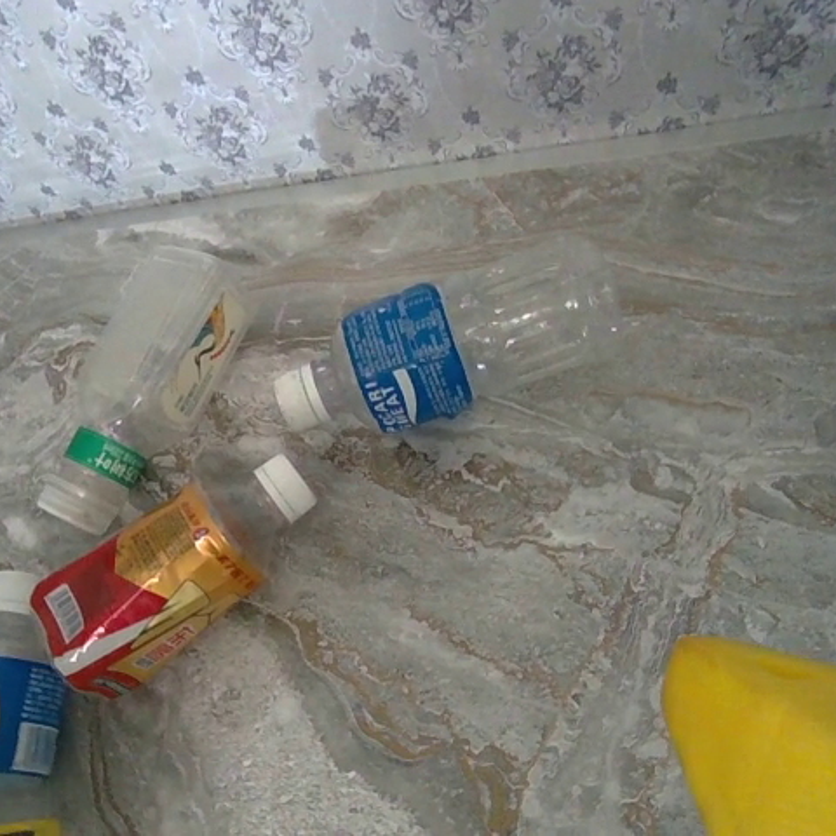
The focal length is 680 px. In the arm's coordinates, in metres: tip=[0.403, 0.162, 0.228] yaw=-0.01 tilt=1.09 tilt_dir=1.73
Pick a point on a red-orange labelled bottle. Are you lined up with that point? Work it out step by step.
Red-orange labelled bottle: at (155, 593)
Where the gripper would land if lowered straight down: (506, 816)
Gap right in the picture ≈ -0.126 m
Gap up in the picture ≈ 0.084 m
Picture right, in the arm's axes = (cos(yaw), sin(yaw)) = (cos(-0.01), sin(-0.01)) = (1.000, -0.010)
Picture up, in the arm's axes = (-sin(yaw), cos(yaw)) = (0.010, 1.000)
Move = gap right × picture right + gap up × picture up = -0.126 × (1.000, -0.010) + 0.084 × (0.010, 1.000) = (-0.125, 0.085) m
Goal = tip + move = (0.403, 0.162) + (-0.125, 0.085) = (0.278, 0.247) m
Distance to move = √((-0.125)² + 0.085²) = 0.151 m
Lined up (within 0.02 m)? 0.151 ≥ 0.02, so no
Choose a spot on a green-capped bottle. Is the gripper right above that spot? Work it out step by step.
Green-capped bottle: at (155, 375)
Where the gripper would land if lowered straight down: (506, 816)
Gap right in the picture ≈ -0.141 m
Gap up in the picture ≈ 0.205 m
Picture right, in the arm's axes = (cos(yaw), sin(yaw)) = (cos(-0.01), sin(-0.01)) = (1.000, -0.010)
Picture up, in the arm's axes = (-sin(yaw), cos(yaw)) = (0.010, 1.000)
Move = gap right × picture right + gap up × picture up = -0.141 × (1.000, -0.010) + 0.205 × (0.010, 1.000) = (-0.139, 0.206) m
Goal = tip + move = (0.403, 0.162) + (-0.139, 0.206) = (0.264, 0.368) m
Distance to move = √((-0.139)² + 0.206²) = 0.249 m
Lined up (within 0.02 m)? 0.249 ≥ 0.02, so no
